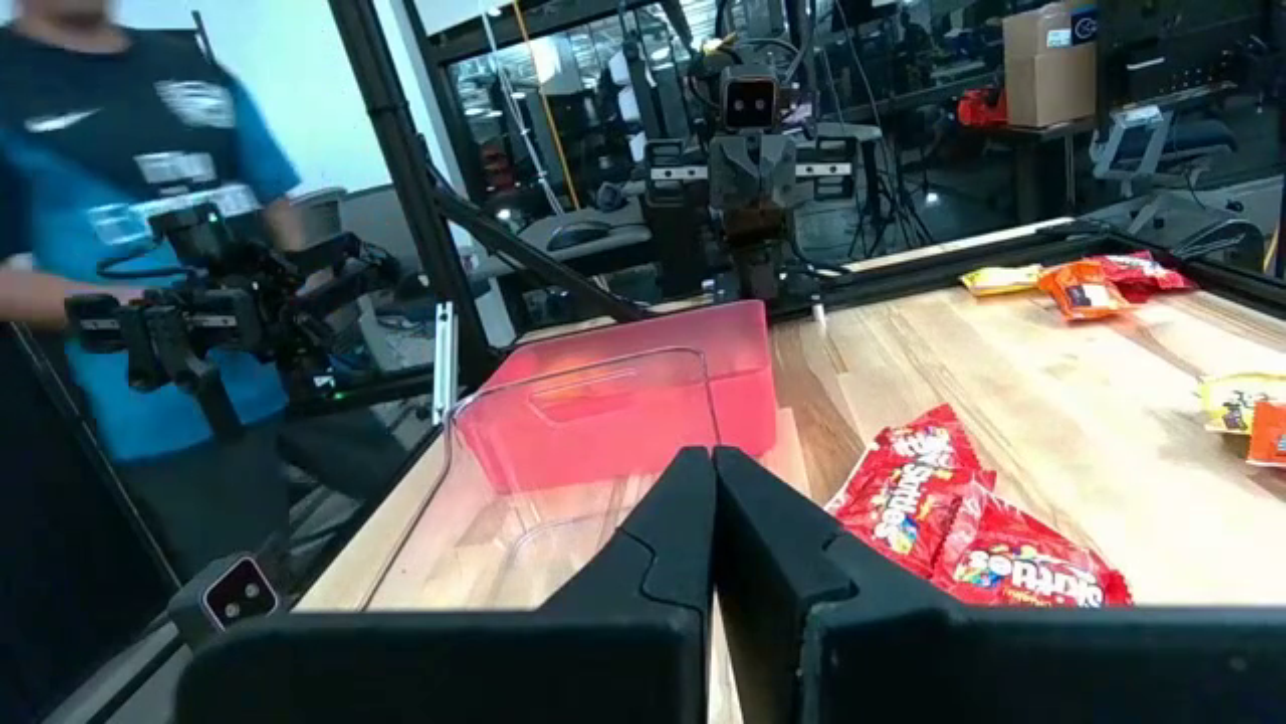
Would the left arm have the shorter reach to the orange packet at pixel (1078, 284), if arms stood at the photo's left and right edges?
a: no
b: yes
a
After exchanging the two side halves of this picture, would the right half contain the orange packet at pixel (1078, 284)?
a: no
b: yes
a
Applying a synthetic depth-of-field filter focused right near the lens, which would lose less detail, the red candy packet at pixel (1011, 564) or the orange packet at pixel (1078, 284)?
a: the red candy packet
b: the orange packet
a
